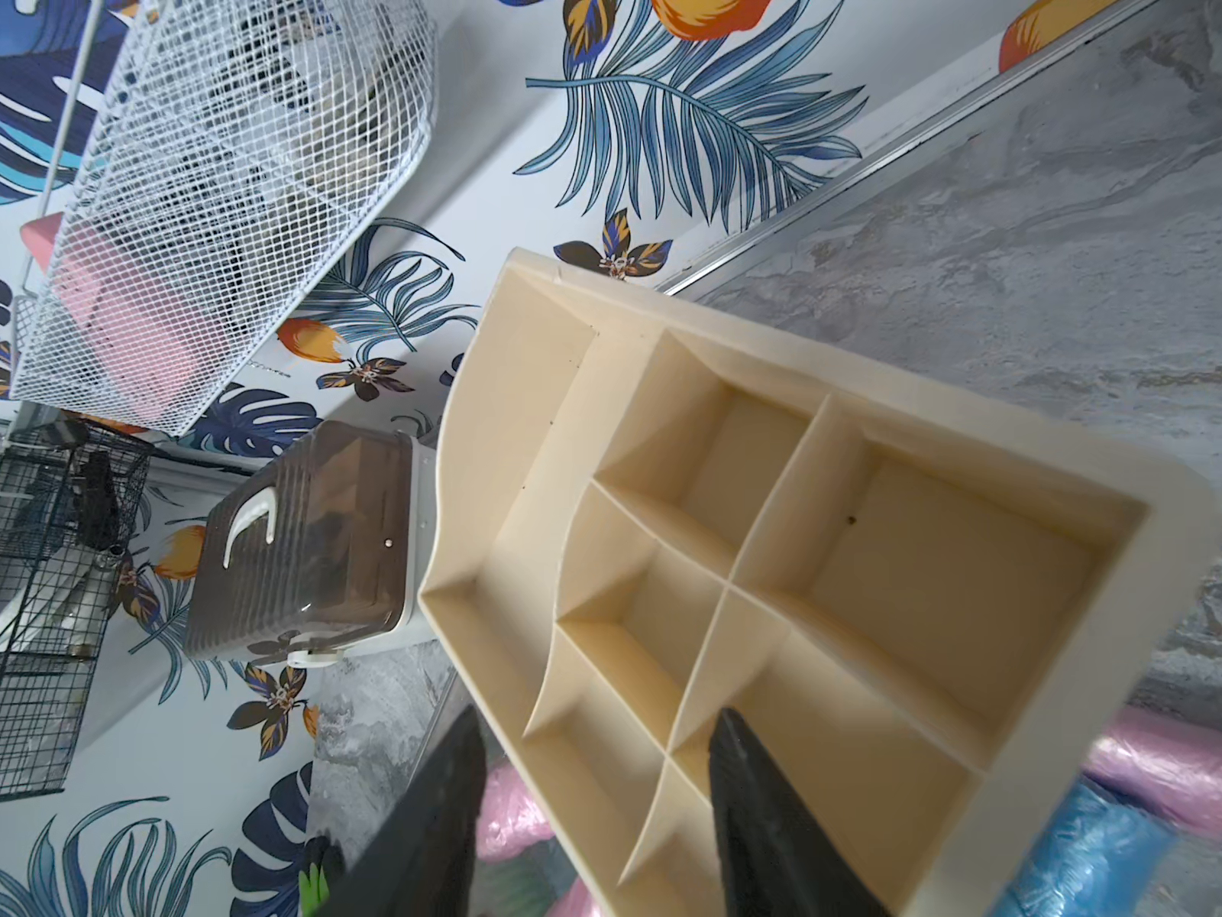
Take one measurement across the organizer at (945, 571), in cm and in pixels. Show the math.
Physical size ~ 22.1 cm
Edge pixels: (437, 539), (1087, 749)
Size in the image = sqrt((1087 - 437)**2 + (749 - 539)**2) = 683 px
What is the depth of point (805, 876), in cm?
5.9
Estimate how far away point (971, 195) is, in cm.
37.2
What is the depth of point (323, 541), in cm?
44.9
